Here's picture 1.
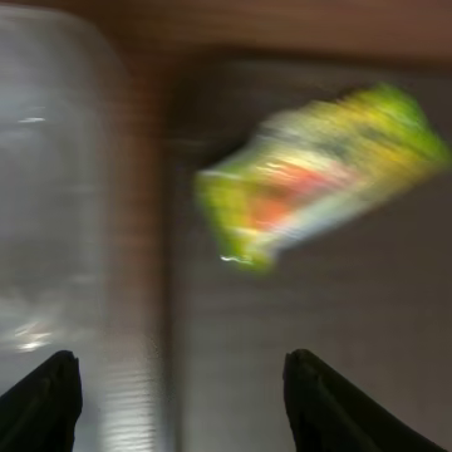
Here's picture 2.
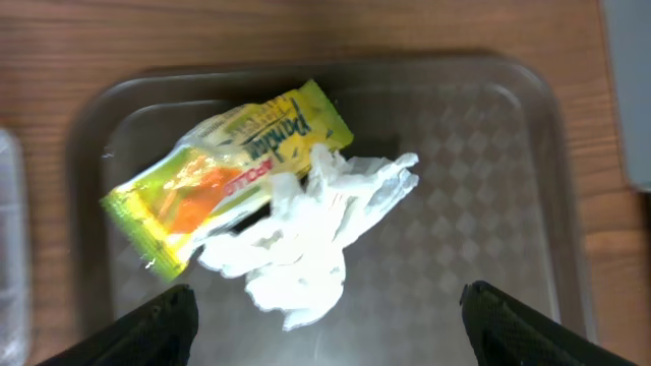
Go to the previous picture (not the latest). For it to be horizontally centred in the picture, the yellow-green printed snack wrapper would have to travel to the left.
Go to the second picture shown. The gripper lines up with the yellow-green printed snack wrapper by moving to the left.
